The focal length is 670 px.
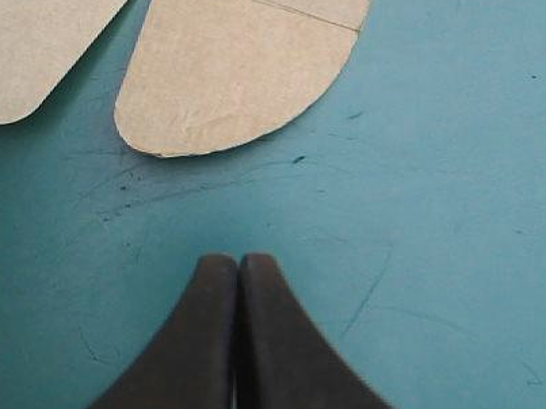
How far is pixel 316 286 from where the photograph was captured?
0.21 m

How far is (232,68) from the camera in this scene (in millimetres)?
208

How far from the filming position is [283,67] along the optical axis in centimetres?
21.0

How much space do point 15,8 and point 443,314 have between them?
6.40 inches

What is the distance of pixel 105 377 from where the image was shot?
0.675ft

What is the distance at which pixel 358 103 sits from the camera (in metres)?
0.21

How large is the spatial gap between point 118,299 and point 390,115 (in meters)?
0.10

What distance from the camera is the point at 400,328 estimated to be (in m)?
0.21

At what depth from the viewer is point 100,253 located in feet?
0.68

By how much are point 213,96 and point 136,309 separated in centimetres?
6.9

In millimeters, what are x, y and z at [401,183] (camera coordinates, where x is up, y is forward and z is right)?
(7, 214, 40)

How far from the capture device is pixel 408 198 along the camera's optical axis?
0.21 metres

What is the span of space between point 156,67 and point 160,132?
0.83 inches

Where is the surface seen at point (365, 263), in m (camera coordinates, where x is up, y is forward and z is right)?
(-0.018, 0.211, 0.028)

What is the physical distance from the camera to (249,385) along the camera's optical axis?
0.09 meters

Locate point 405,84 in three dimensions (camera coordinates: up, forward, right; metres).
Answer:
(0.039, 0.216, 0.043)

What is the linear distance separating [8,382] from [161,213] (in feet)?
0.22

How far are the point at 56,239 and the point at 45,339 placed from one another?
0.097 ft
